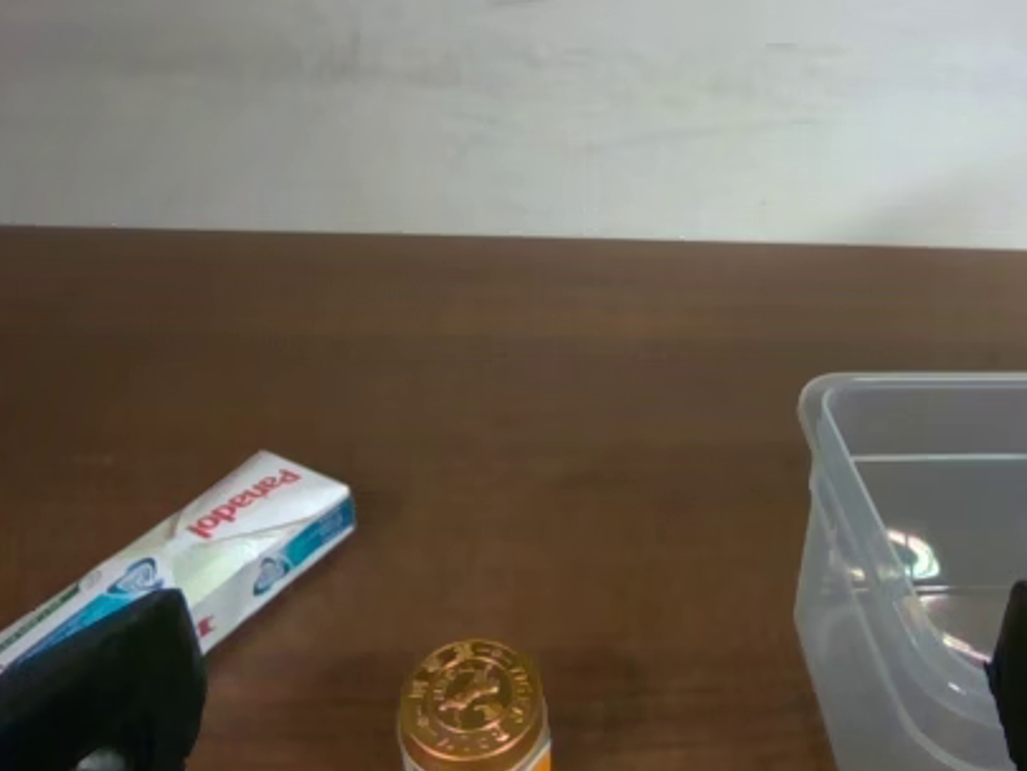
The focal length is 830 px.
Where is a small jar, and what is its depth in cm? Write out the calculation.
Location: (477, 744)
Opposite edges: (399, 716), (546, 716)
Size in the image = 546 - 399 = 147 px
True size ~ 4.0 cm
Distance = focal length * true size / size in the image = 830 * 4.0 / 147 = 22.6 cm
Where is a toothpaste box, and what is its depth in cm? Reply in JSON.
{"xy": [262, 526], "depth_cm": 31.1}
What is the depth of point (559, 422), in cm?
42.8
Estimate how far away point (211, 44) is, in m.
0.57
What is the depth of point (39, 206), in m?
0.62
